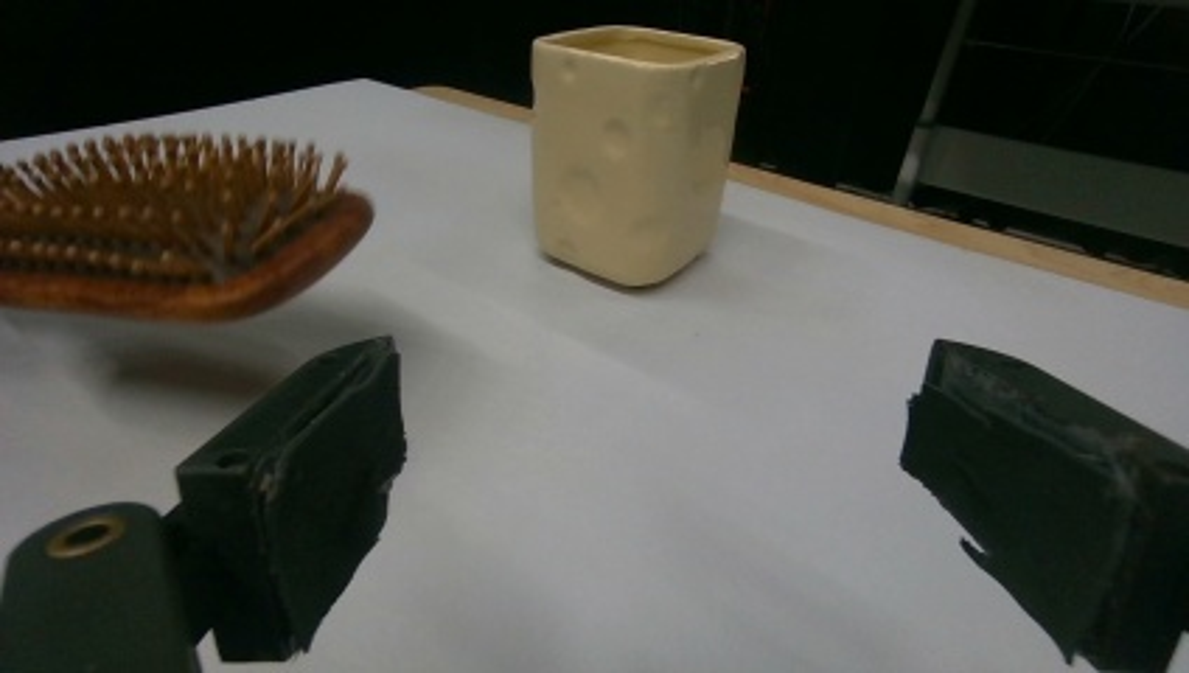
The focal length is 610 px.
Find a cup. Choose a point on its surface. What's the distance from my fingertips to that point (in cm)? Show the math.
Where the fingertips would meet: at (641, 371), depth ~ 11.2 cm
Cup: at (632, 150), depth ~ 26.6 cm
Ahead = object depth - fingertip depth = 26.6 - 11.2 = 15.4 cm
Right of the fingertips ~ 0.8 cm
Down from the fingertips ~ -8.8 cm
Straight-line distance = sqrt(ahead**2 + right**2 + down**2) = sqrt(15.4**2 + 0.8**2 + (-8.8)**2) = 17.8 cm
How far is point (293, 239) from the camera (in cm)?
20.1
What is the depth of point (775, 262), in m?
0.349
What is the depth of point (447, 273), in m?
0.322
